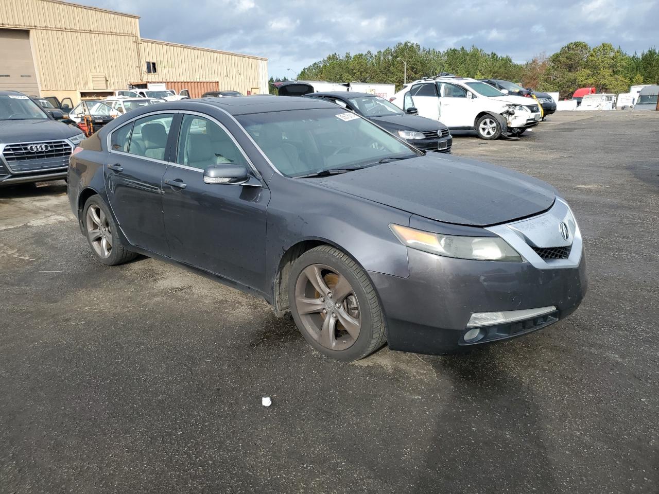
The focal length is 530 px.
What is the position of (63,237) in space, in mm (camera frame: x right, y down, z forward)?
(-3178, -114, 6328)

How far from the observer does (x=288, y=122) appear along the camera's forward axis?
4.05 metres

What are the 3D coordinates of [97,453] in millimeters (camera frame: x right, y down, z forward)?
(-1102, 978, 2516)

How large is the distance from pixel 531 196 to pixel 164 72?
43473 millimetres

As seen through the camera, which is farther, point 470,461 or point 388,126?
point 388,126

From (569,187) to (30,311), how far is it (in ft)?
25.6

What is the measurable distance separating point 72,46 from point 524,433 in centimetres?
4073

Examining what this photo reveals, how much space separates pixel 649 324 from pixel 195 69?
4562 centimetres

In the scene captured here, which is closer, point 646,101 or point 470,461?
point 470,461

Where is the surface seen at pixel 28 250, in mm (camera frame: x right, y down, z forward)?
(-3301, 42, 5820)

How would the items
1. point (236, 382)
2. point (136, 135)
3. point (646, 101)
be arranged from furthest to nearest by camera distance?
1. point (646, 101)
2. point (136, 135)
3. point (236, 382)

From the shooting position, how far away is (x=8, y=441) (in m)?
2.62

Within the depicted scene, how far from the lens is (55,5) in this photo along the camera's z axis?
34531 mm

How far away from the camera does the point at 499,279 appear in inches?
108

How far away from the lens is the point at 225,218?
3.68 meters

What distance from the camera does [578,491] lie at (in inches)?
86.0

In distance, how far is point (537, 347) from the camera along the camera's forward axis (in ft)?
11.0

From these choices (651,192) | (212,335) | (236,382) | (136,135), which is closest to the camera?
(236,382)

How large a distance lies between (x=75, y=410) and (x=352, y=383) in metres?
1.51

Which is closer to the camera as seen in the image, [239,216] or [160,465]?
[160,465]

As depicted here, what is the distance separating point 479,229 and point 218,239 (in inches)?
73.2

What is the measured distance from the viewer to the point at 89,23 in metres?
36.6

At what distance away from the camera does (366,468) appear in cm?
238
